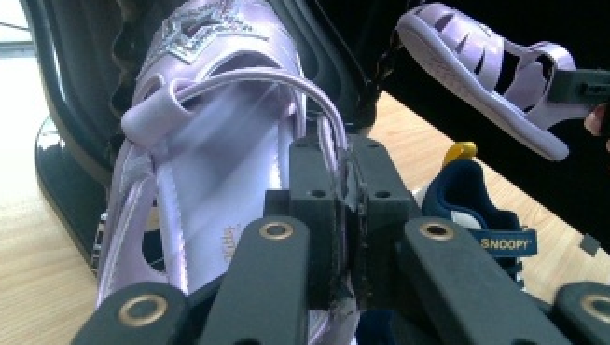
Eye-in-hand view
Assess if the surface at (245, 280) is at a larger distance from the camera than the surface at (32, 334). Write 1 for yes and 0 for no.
0
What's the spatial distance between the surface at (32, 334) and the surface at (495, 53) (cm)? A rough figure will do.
approx 36cm
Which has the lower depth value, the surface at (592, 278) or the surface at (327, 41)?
The closer one is the surface at (327, 41).
